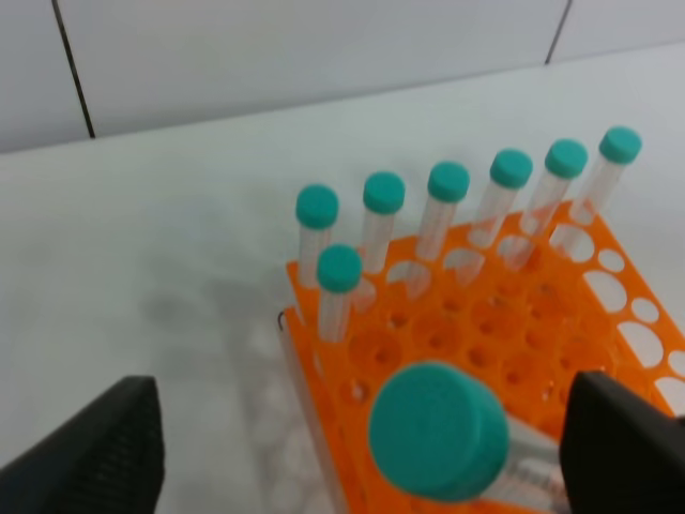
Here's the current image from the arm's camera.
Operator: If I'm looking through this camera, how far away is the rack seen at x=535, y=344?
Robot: 14.5 inches.
